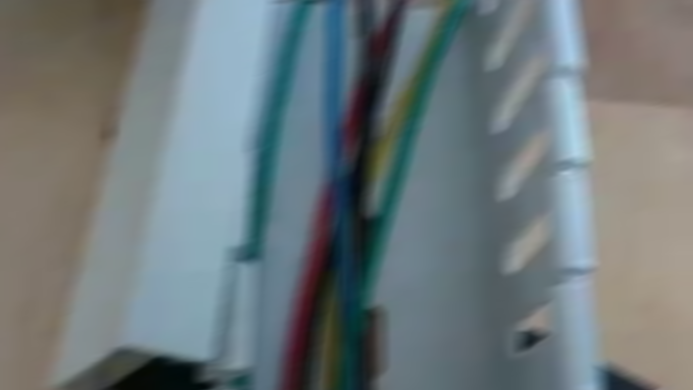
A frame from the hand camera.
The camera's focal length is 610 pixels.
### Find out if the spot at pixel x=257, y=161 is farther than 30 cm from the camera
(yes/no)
no

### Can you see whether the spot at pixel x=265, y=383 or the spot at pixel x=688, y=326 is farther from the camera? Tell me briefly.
The spot at pixel x=688, y=326 is farther.

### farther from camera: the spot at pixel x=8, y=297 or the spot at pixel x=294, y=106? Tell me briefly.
That would be the spot at pixel x=294, y=106.

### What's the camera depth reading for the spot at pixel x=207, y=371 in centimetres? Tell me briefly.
8.0 cm, roughly.

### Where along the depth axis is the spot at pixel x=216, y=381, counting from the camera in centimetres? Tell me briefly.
7.9 cm or so.

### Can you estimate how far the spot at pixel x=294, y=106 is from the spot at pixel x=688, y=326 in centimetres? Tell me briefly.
They're about 9.9 cm apart.

